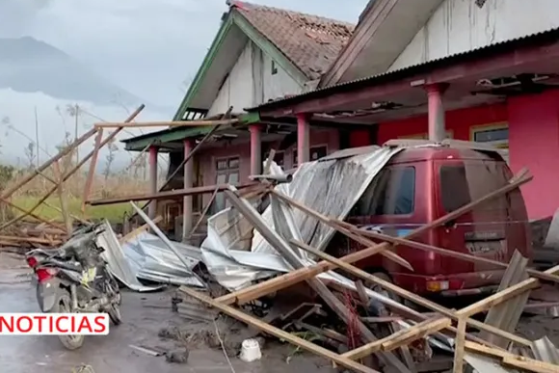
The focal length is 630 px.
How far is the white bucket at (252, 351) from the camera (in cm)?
649.6
